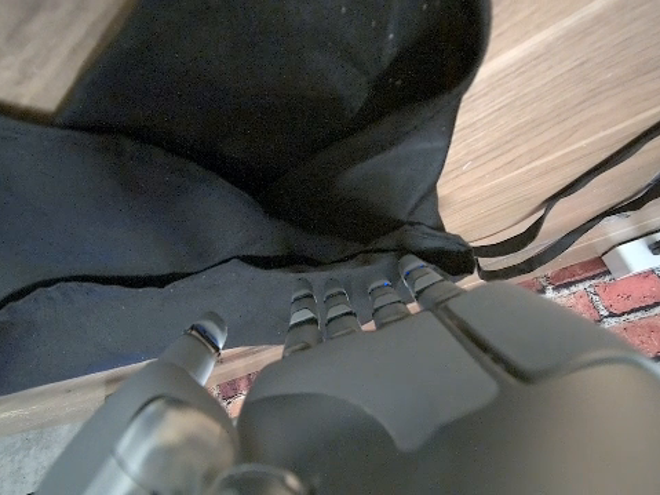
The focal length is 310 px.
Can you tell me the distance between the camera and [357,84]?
11.3 cm

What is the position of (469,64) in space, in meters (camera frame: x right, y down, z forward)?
(0.046, -0.057, 0.110)

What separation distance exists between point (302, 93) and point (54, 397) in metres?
0.635

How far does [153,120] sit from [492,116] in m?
0.151

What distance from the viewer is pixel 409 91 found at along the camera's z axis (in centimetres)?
12.1

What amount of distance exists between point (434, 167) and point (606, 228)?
1.353 ft

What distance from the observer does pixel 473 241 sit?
1.061 ft

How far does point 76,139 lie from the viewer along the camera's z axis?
93mm

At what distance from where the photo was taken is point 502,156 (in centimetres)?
19.4

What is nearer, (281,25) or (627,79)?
(281,25)

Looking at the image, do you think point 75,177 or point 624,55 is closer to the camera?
point 75,177

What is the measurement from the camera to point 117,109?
0.092 m

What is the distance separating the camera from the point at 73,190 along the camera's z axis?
0.102m

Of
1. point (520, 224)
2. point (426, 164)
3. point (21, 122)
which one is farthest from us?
point (520, 224)

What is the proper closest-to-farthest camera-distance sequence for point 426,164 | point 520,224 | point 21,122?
1. point 21,122
2. point 426,164
3. point 520,224

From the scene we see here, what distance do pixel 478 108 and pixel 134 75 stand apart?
141 mm

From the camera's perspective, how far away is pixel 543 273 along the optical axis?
24.44 inches

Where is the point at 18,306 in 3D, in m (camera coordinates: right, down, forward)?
(-0.161, 0.028, 0.142)

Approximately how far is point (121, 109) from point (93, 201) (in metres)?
0.037

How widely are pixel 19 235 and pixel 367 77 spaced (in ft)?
0.476

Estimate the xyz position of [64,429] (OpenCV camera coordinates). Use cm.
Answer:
(-78.2, 49.1, 81.5)

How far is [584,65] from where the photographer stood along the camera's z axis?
14.8cm

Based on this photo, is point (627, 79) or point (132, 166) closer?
point (132, 166)
